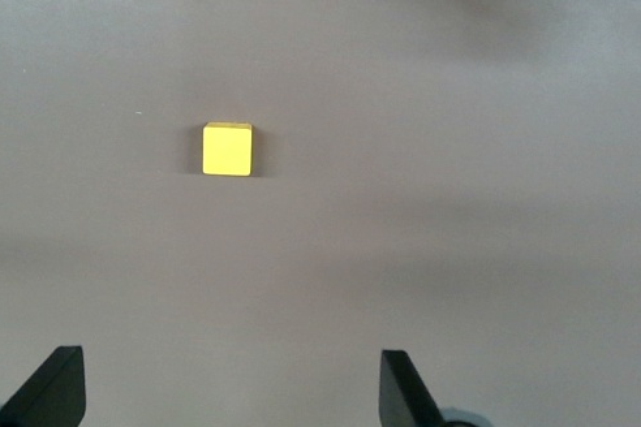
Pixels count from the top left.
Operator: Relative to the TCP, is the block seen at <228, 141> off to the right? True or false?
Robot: False
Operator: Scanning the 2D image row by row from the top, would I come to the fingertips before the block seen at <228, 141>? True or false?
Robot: False
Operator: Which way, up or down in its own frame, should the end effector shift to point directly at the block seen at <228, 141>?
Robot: Up
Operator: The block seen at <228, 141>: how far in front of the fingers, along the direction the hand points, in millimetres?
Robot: 366 millimetres
